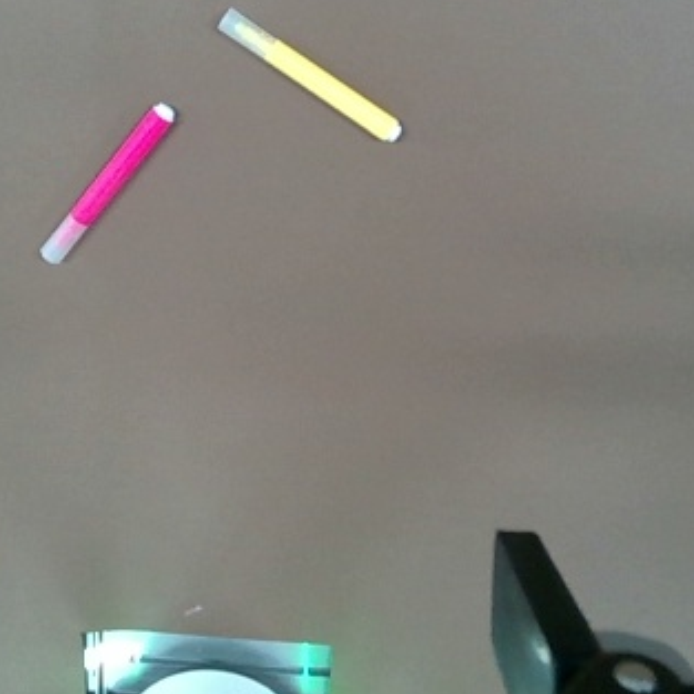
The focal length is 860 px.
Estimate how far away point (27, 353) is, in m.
0.612
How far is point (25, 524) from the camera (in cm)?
65.2
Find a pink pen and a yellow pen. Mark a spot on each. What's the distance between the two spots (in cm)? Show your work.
Pink pen: at (158, 120), depth ≈ 55.7 cm
Yellow pen: at (238, 27), depth ≈ 53.7 cm
Offset in the image plane ≈ 7.7 cm
Depth offset = 55.7 - 53.7 = 2.0 cm
Straight-line distance = sqrt(offset in the image plane^2 + depth offset^2) = sqrt(7.7^2 + 2.0^2) = 8.0 cm
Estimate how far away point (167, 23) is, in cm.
54.3
